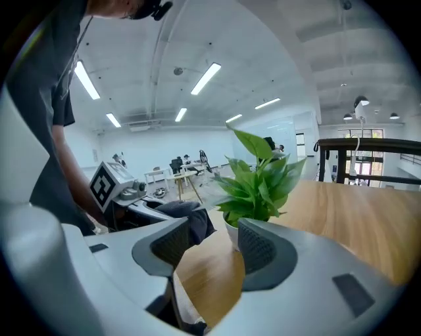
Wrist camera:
The distance from the camera to the spot at pixel [170, 84] is 248 cm.
The picture puts the spot at pixel [133, 211] at a depth of 13 cm.
A string stretched from the spot at pixel [133, 211] to the spot at pixel [135, 157] would measure 518 cm.
Looking through the camera, the spot at pixel [269, 142] is about 169 cm away.
From where the picture was taken, the spot at pixel [135, 157] is about 393 cm away.
Relative to the camera, the spot at pixel [181, 92] is deeper than the spot at pixel [141, 97] by 62 cm.
The distance separating the spot at pixel [269, 142] and the spot at pixel [170, 84] is roughly 344 cm.
